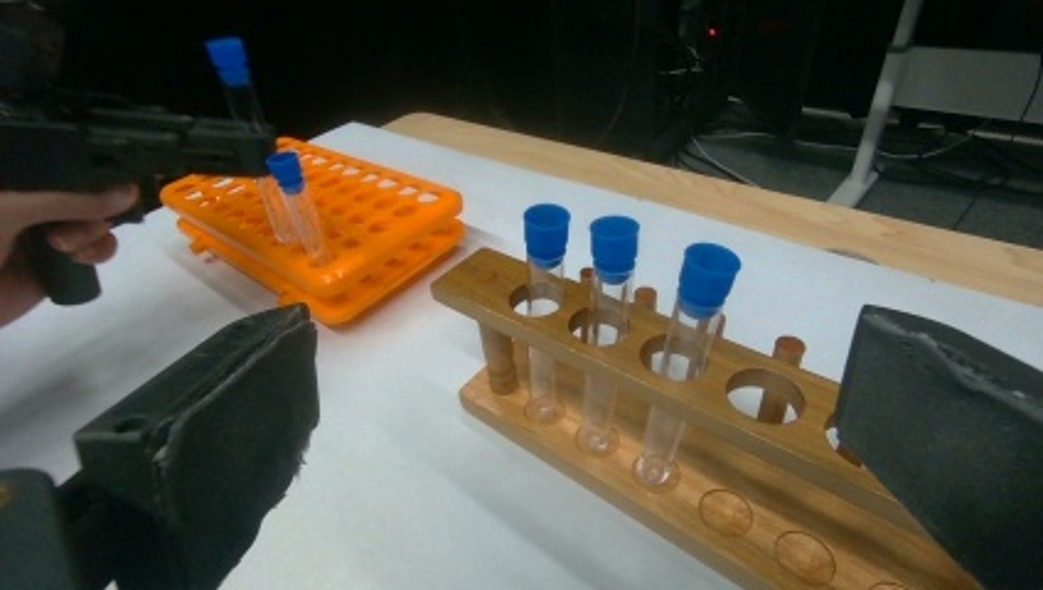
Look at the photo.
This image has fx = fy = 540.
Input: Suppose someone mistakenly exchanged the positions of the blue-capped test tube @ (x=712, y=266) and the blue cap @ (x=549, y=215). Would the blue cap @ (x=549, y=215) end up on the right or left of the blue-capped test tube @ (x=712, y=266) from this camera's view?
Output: right
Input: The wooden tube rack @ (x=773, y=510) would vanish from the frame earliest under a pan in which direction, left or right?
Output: left
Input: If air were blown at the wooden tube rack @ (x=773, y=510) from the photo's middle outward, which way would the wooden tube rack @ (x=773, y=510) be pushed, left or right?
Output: right
